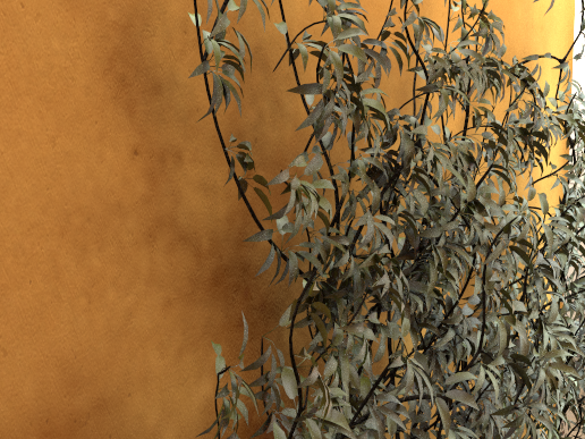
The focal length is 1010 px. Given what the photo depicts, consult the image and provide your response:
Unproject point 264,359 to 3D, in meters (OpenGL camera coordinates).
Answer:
(-0.05, -0.26, -1.84)

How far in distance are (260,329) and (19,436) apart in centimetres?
76

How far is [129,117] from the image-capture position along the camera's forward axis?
1.95 meters

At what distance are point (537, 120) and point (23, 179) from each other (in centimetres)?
172

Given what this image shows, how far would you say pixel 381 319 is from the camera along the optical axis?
2865mm

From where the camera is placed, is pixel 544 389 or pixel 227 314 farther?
pixel 544 389

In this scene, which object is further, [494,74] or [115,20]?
[494,74]

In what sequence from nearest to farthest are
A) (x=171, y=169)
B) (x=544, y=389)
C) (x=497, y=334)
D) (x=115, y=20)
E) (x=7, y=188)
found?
1. (x=7, y=188)
2. (x=115, y=20)
3. (x=171, y=169)
4. (x=544, y=389)
5. (x=497, y=334)

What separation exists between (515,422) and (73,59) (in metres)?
1.27

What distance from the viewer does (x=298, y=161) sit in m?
1.89

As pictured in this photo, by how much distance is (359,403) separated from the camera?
2.26 metres

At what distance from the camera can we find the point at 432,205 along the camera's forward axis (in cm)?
251

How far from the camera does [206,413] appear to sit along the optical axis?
85.8 inches

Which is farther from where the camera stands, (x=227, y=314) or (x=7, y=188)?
(x=227, y=314)

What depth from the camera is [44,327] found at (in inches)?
69.5

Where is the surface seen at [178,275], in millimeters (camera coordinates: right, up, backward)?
(-238, -116, -2087)

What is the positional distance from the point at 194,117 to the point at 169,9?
0.75ft

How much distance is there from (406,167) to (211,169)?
1.47 feet

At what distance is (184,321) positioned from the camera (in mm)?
2106

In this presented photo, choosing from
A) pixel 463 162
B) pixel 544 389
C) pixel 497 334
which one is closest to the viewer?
pixel 544 389

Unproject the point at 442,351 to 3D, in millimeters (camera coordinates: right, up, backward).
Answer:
(371, -328, -2546)

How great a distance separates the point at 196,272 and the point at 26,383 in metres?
0.52

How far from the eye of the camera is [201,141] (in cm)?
214
